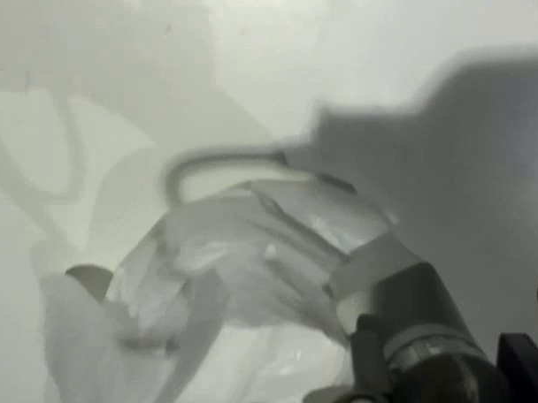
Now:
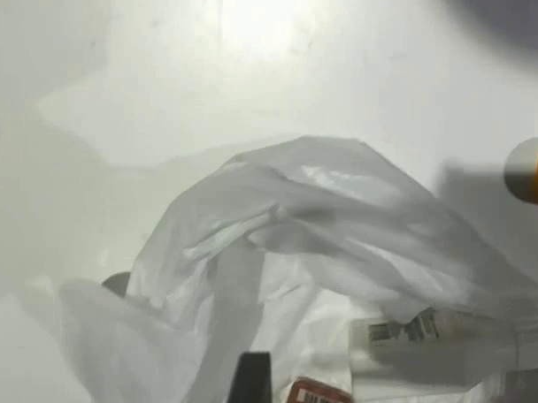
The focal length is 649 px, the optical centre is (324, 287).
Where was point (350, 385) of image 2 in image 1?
out of view
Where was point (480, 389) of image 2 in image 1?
out of view
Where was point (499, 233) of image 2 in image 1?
hidden
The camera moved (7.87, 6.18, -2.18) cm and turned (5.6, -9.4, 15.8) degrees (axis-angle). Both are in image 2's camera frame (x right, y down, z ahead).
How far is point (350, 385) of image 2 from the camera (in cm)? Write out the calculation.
Match in image 1: out of view, so can't triangulate
Estimated depth ~ 41.9 cm
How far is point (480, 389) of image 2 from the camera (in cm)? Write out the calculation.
Match in image 1: out of view, so can't triangulate
Estimated depth ~ 40.5 cm
